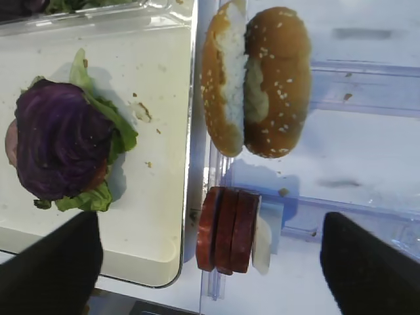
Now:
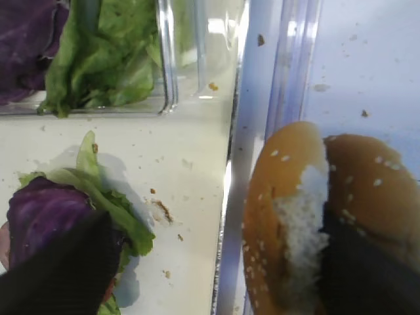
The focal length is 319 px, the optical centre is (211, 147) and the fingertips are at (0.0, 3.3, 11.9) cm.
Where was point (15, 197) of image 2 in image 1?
[22, 96]
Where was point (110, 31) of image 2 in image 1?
out of view
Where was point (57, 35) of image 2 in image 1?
out of view
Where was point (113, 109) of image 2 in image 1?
[105, 8]
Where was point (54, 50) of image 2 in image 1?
out of view
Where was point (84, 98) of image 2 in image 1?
[81, 2]
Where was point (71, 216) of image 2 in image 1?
[70, 108]
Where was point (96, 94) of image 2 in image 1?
[89, 0]
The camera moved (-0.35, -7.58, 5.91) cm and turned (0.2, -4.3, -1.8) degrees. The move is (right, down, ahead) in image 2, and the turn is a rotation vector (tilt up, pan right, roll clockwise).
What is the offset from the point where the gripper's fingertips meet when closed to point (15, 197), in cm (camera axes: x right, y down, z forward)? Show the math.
Same point in image 1: (22, 96)
Lens distortion: small
With the camera's turn undone = (22, 96) rotated by (-0.2, 4.3, 1.8) degrees = (55, 94)
Shift in y = 94 - 197 = -103 px
Pixels from centre = 94 - 147 = -53 px
Depth = (focal length * move down - pixels from centre * move ahead) / shift = (319 * (-7.58) - (-53) * 5.91) / (-103) = (-2418.02 - (-313.23)) / (-103) = -2104.79 / (-103) = 20.4 cm
Right of the camera = (x - centre x) * depth / focal length = (15 - 211) * 20.4 / 319 = -12.5 cm
Down from the camera = (y - centre y) * depth / focal length = (197 - 147) * 20.4 / 319 = 3.2 cm
Offset = (right, down, depth) - fingertips = (-12.5, 3.2, 20.4) - (0.0, 3.3, 11.9) = (-12.5, -0.1, 8.5) cm
Between the fingers? no
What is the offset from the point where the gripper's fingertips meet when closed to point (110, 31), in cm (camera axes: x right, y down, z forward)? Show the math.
Same point in image 1: out of view, so can't triangulate
Estimated depth ~ 18.0 cm
Right of the camera = (x - centre x) * depth / focal length = (110 - 211) * 18.0 / 319 = -5.7 cm
Down from the camera = (y - centre y) * depth / focal length = (31 - 147) * 18.0 / 319 = -6.5 cm
Offset = (right, down, depth) - fingertips = (-5.7, -6.5, 18.0) - (0.0, 3.3, 11.9) = (-5.7, -9.8, 6.1) cm
Between the fingers? no
